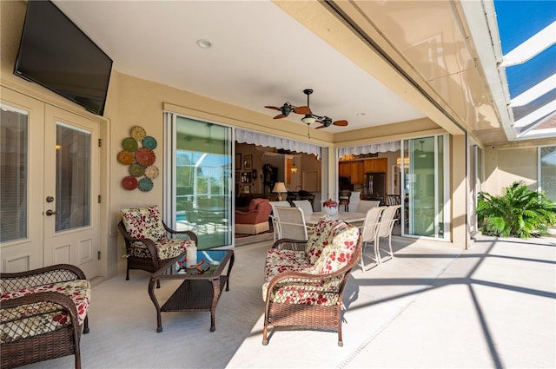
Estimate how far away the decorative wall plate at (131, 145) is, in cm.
353.5
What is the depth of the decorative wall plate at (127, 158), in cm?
349.6
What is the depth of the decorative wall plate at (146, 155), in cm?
366.4
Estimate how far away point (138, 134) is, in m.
3.62
